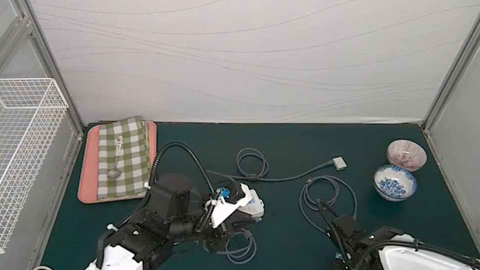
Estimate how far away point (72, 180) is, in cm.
107.7
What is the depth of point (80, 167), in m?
1.11
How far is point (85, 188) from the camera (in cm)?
106.2
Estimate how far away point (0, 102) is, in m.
0.81
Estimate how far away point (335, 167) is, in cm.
113.0
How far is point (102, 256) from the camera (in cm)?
53.1
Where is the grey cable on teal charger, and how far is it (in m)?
(252, 163), 1.117 m
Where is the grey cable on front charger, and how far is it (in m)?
(240, 242), 0.956 m
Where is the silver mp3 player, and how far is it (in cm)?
(340, 164), 111.8 cm
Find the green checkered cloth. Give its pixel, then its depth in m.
(123, 144), 1.178 m
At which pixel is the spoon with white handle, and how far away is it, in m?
(115, 173), 1.092 m
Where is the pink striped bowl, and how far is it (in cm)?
(410, 155), 111.9 cm
